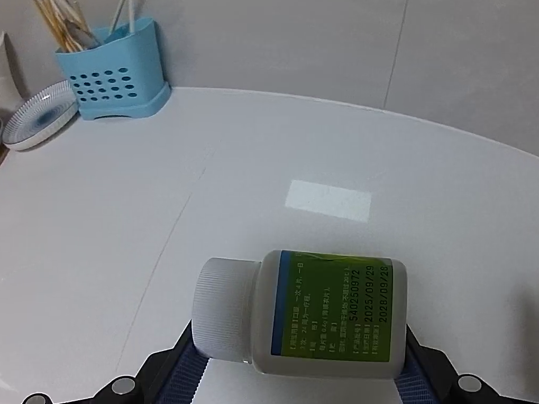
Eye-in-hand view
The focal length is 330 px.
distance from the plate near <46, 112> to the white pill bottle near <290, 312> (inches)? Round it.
24 inches.
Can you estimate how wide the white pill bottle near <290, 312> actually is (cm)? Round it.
4 centimetres.
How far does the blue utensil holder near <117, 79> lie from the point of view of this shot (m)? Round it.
0.36 metres.
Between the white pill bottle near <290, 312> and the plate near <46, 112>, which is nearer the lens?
The white pill bottle.
